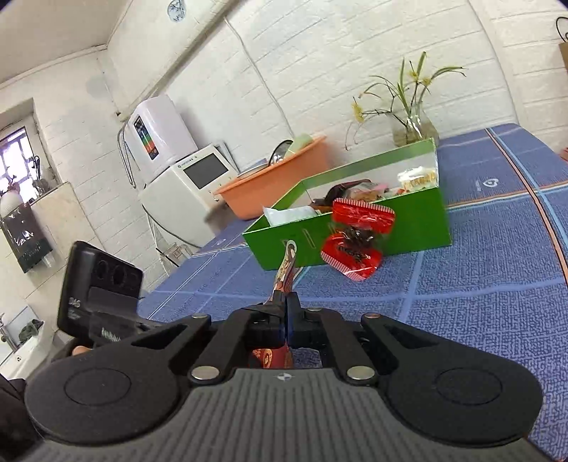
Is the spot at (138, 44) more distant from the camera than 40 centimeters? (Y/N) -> Y.
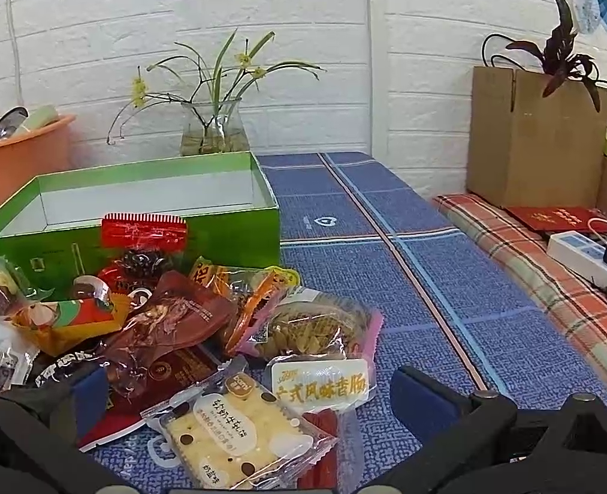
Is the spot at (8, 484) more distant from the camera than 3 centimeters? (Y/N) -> Y.
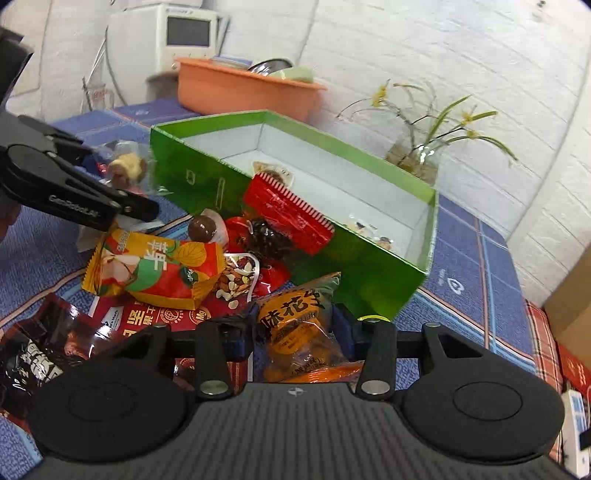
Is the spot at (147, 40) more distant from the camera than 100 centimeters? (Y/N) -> N.
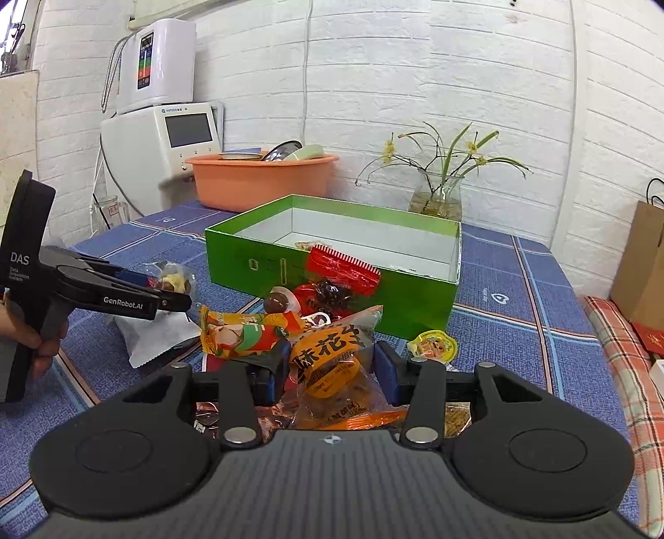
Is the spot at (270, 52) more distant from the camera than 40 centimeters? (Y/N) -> Y.
